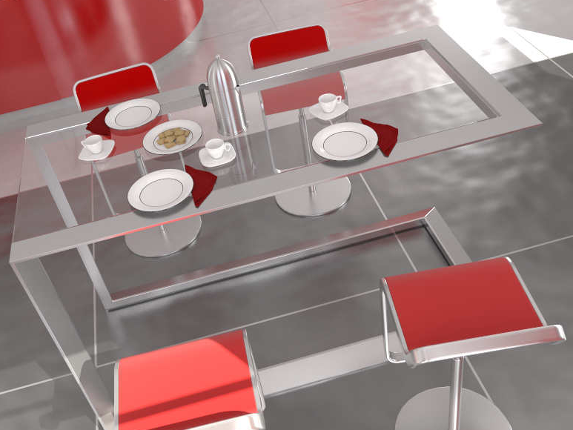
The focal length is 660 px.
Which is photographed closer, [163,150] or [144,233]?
[163,150]

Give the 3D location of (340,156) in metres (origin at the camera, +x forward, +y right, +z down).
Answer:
(2.10, 0.17, -0.19)

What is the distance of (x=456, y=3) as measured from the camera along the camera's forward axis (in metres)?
5.07

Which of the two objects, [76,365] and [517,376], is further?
[517,376]

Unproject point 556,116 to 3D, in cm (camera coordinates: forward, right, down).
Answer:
(380, 154, -56)

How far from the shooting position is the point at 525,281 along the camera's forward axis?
292 centimetres

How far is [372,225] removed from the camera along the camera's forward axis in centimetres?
329

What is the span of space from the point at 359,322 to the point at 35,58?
9.61 ft

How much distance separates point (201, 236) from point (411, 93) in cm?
151

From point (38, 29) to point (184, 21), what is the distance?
1158 mm

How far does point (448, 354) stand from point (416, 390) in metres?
0.96

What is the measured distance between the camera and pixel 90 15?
4336mm

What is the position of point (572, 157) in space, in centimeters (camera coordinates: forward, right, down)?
(351, 151, -30)

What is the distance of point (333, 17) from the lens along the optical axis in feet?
17.0

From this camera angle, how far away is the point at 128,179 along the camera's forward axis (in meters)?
2.17

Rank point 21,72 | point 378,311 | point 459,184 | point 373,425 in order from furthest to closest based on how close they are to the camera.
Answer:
point 21,72 → point 459,184 → point 378,311 → point 373,425

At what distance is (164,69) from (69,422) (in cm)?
297

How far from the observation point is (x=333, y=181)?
361cm

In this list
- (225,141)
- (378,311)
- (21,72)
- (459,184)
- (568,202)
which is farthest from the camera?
(21,72)

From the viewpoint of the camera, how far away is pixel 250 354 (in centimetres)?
189

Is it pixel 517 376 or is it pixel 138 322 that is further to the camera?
pixel 138 322

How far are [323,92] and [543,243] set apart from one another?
4.48ft

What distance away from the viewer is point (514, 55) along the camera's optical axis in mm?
4365
